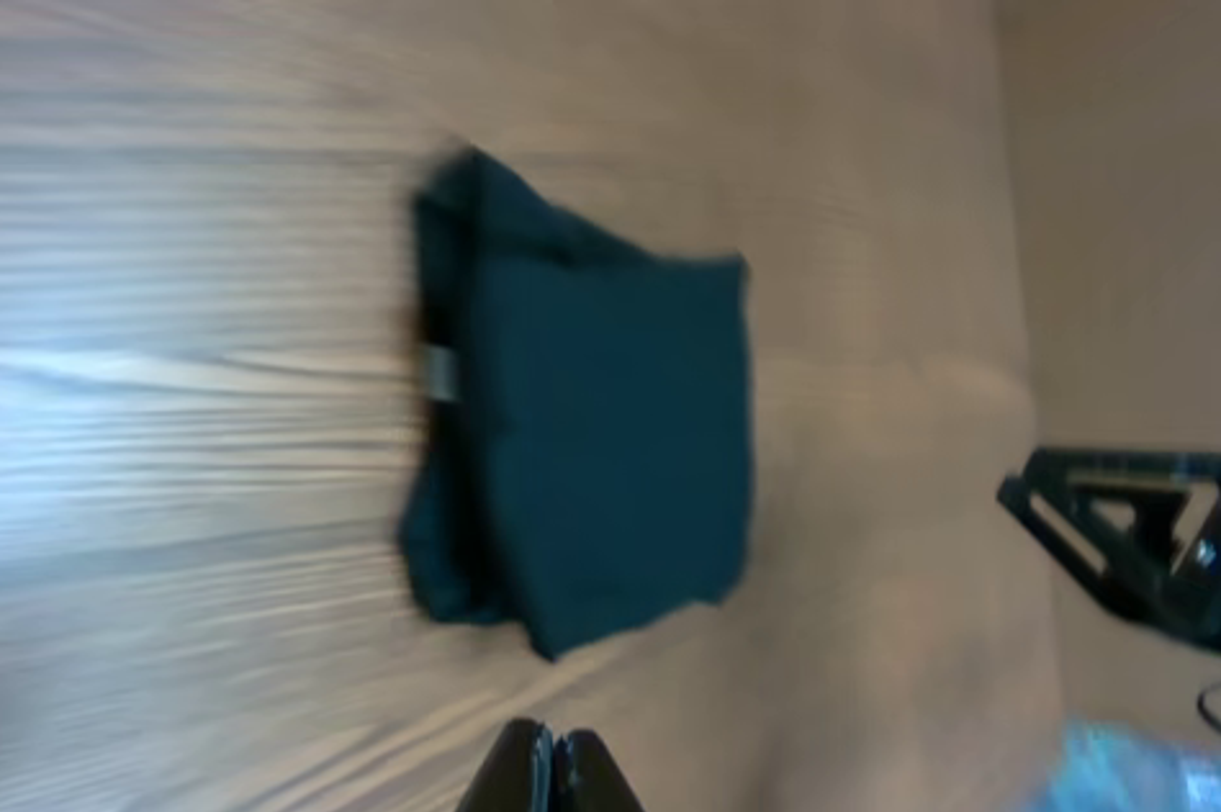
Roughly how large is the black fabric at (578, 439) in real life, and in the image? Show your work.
Actual size ≈ 21.5 cm
Opposite edges: (569, 649), (589, 223)
Apparent size = √((589 − 569)² + (649 − 223)²) = 426 px
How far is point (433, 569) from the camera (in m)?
0.375
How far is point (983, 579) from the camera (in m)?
0.767
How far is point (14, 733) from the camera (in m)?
0.277
